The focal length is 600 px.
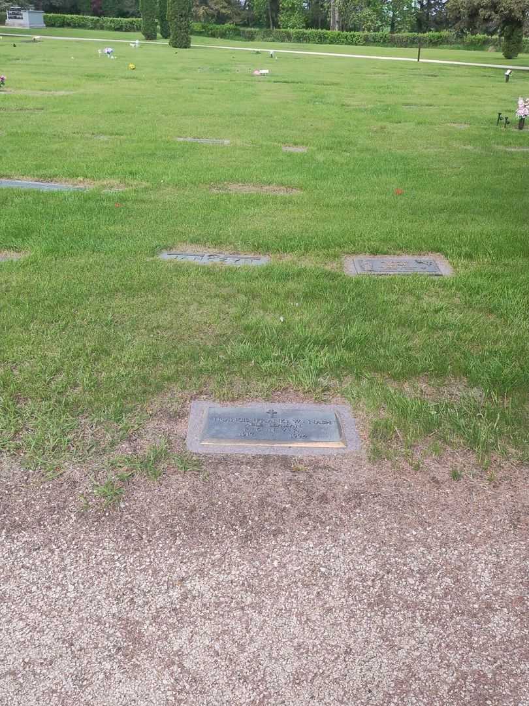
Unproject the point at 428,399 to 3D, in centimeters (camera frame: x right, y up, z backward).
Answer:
(93, -26, -343)

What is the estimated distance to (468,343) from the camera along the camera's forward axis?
404 cm

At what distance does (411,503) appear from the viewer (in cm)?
269

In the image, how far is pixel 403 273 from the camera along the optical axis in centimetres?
521

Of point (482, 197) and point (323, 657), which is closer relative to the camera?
point (323, 657)

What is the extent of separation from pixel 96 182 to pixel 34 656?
6.91 metres

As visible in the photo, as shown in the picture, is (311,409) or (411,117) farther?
(411,117)

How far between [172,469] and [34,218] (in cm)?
443

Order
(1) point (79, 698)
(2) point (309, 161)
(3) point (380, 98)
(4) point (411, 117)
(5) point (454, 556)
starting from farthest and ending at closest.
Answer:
(3) point (380, 98), (4) point (411, 117), (2) point (309, 161), (5) point (454, 556), (1) point (79, 698)

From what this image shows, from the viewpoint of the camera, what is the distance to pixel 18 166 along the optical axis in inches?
336

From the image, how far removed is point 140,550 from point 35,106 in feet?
47.0

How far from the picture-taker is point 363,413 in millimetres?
3303

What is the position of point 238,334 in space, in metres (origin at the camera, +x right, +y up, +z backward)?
(-0.18, 0.13, -4.07)

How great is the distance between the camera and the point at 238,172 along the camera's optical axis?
8414 millimetres

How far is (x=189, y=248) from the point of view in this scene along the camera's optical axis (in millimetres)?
5656

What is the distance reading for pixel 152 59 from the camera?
2902cm

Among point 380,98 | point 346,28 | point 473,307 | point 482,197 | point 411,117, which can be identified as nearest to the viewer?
point 473,307

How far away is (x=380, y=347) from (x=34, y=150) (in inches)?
306

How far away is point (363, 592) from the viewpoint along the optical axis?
7.35ft

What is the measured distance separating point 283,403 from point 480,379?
1207 millimetres

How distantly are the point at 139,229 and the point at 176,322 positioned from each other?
221 centimetres

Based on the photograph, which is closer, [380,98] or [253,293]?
[253,293]

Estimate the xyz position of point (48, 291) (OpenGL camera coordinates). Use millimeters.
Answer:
(-1638, 463, -4586)
